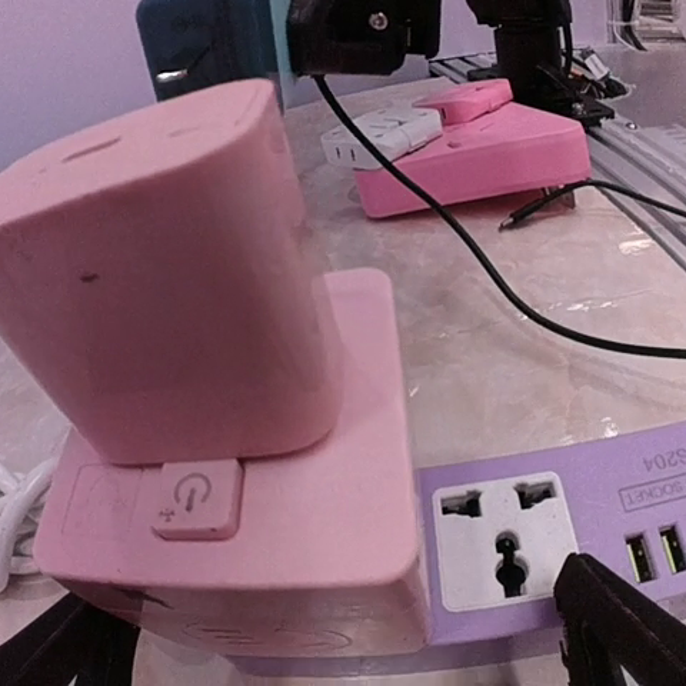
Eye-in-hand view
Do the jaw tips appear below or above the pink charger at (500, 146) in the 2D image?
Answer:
below
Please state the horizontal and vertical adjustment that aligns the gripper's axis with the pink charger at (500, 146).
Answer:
8.5 cm to the right / 7.3 cm up
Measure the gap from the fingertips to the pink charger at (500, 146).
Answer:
23.0 cm
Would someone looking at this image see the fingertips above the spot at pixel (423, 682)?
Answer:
yes
